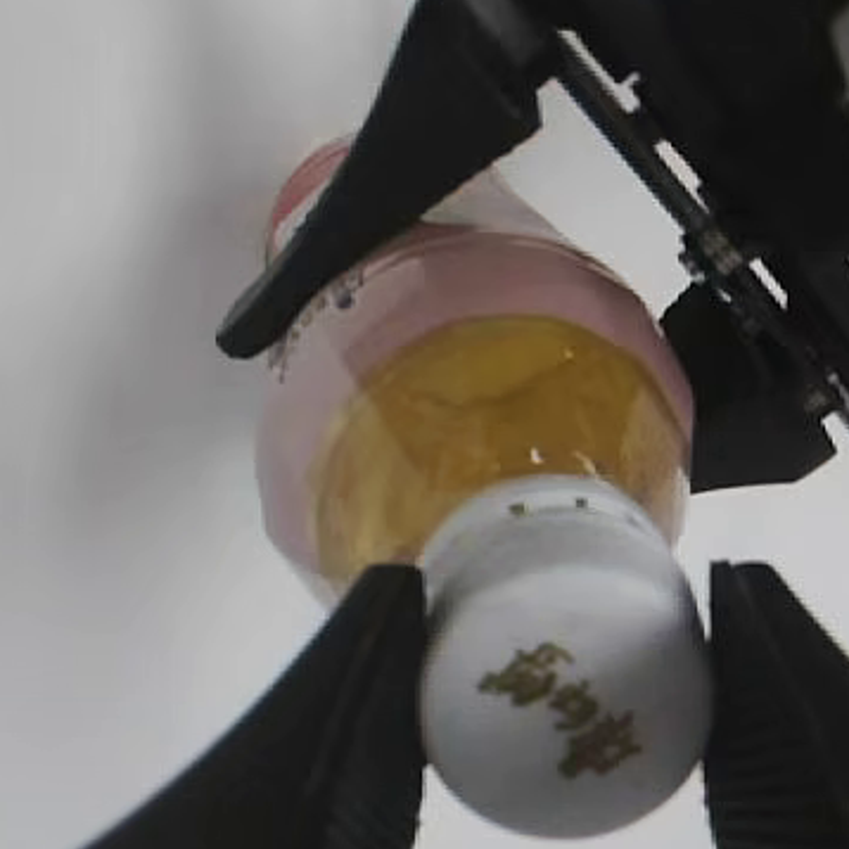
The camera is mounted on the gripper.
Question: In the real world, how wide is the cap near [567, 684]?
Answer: Close to 1.0 inches.

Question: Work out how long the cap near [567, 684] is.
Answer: 1.5 inches or so.

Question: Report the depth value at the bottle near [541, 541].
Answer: Depth: 4.4 inches.

